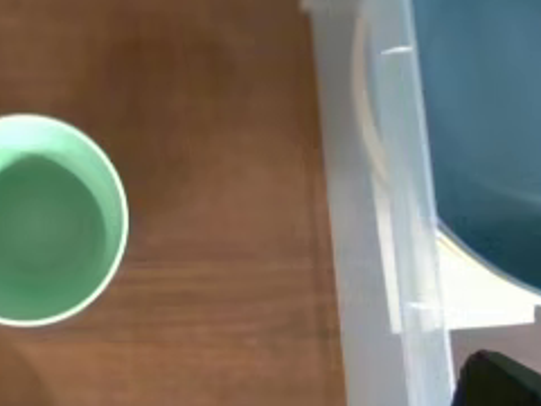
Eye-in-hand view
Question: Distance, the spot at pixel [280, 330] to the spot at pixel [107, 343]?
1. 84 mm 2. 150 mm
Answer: 1

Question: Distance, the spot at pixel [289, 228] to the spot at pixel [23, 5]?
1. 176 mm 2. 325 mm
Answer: 1

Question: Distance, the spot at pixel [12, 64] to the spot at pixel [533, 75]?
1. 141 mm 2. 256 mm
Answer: 2

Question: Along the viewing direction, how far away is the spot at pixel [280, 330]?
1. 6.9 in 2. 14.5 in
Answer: 2

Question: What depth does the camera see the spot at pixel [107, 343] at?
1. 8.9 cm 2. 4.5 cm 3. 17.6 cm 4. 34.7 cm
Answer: 4

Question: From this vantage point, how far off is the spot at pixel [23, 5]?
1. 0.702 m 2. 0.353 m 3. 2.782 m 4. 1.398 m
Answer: 2

